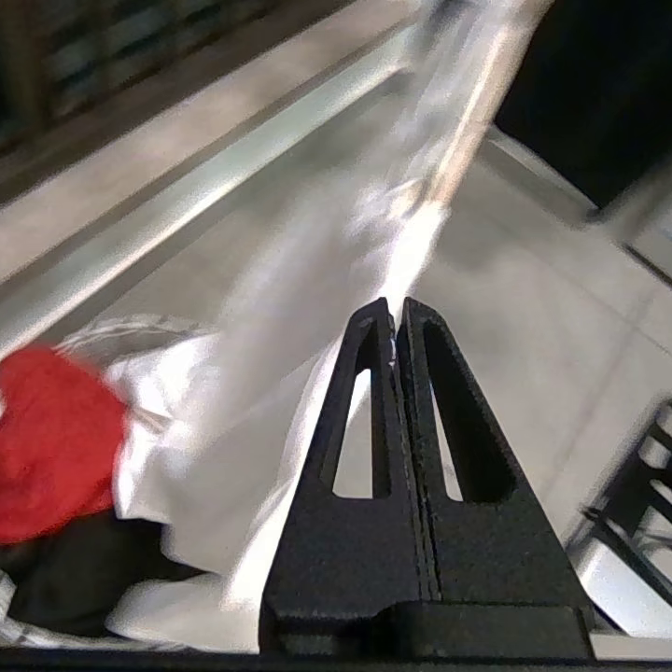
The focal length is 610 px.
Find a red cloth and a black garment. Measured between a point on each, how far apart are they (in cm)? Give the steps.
Red cloth: pixel (30, 482), depth ~ 61.3 cm
Black garment: pixel (72, 570), depth ~ 61.4 cm
Difference across the image ~ 10.0 cm
Depth difference = 61.4 - 61.3 = 0.1 cm
Straight-line distance = sqrt(difference across the image**2 + depth difference**2) = sqrt(10.0**2 + 0.1**2) = 10.0 cm
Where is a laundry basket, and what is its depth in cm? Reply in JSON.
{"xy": [113, 339], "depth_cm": 72.3}
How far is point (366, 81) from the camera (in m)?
1.393
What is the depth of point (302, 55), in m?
1.109
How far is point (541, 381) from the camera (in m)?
1.250
